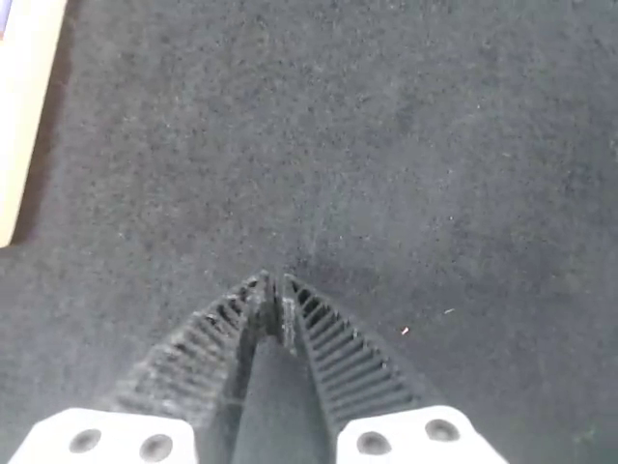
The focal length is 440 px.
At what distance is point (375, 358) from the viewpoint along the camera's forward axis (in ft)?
0.31

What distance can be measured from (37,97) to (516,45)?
0.16 m

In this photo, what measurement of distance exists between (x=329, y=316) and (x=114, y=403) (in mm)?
50

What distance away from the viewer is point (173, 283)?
0.451 ft

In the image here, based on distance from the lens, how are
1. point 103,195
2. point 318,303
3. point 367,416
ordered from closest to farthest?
point 367,416, point 318,303, point 103,195

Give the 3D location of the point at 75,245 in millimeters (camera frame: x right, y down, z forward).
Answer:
(-71, 6, 137)

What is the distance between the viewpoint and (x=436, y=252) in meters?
0.14

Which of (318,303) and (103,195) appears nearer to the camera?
(318,303)

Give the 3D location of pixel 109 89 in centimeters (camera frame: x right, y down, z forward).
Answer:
(-6.2, -4.3, 14.1)

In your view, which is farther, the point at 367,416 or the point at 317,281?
the point at 317,281

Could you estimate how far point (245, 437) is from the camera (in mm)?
135

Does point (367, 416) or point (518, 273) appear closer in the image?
point (367, 416)

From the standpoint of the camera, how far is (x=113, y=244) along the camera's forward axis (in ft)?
0.45

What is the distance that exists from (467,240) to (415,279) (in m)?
0.02

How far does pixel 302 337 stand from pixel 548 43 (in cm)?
13.2

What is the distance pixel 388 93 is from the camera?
147mm

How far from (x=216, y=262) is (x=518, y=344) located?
101 millimetres

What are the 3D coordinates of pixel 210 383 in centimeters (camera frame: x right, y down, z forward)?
(-1.8, 3.1, 8.6)

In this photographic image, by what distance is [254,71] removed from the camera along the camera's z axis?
0.14 metres

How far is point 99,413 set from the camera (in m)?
0.08

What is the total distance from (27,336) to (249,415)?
7.2 centimetres

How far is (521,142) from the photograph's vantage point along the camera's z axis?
0.487 ft

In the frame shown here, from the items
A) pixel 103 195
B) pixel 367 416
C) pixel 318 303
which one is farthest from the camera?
pixel 103 195
